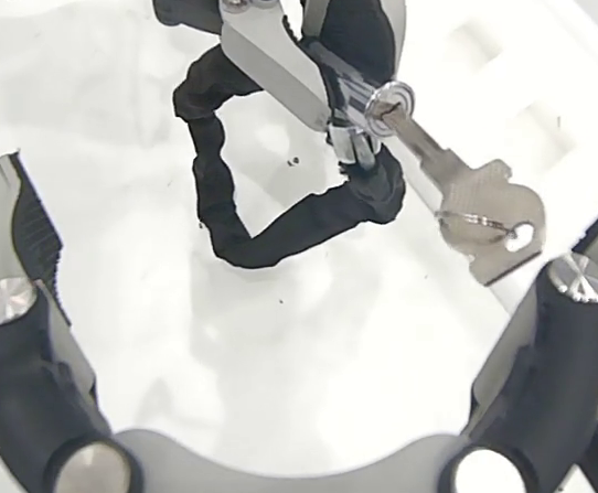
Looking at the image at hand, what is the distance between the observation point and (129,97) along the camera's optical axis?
40.8cm

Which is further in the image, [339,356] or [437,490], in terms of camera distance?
[339,356]

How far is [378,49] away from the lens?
16.6 cm

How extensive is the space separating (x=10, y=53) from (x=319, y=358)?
1.114ft

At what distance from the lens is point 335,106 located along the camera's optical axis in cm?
16.7

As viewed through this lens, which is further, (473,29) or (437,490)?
(473,29)

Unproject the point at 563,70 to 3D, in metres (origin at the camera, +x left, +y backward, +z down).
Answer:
(-0.219, -0.414, -0.143)

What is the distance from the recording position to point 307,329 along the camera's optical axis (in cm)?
40.7

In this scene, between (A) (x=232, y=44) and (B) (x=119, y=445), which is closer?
(B) (x=119, y=445)

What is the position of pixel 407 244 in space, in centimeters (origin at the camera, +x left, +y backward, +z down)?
(-8.1, -41.9, -0.1)

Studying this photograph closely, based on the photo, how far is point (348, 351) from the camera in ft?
1.339

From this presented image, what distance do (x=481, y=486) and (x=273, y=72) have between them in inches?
5.44

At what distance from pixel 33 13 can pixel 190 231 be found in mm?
225

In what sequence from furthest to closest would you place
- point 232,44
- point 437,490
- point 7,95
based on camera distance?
point 7,95 > point 232,44 > point 437,490

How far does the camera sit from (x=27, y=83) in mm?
401

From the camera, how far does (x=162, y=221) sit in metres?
0.402

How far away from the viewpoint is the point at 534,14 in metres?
0.416

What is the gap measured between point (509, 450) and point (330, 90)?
0.403 feet

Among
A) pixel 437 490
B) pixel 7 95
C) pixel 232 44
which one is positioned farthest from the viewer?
pixel 7 95

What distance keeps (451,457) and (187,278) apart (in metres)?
0.349

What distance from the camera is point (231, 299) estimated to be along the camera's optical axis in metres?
0.403

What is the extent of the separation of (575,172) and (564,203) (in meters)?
0.029

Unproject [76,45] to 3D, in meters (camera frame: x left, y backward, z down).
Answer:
(0.185, -0.407, -0.160)
